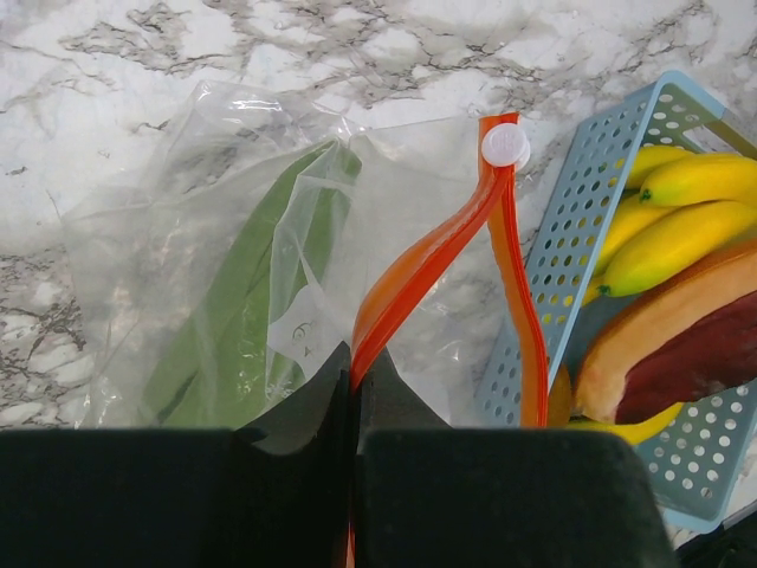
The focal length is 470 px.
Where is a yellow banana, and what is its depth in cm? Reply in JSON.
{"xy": [698, 230], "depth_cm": 30.9}
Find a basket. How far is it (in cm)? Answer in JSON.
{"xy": [692, 460], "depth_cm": 38.8}
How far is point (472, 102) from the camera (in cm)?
35.9
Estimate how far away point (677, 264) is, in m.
0.305
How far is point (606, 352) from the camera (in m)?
0.324
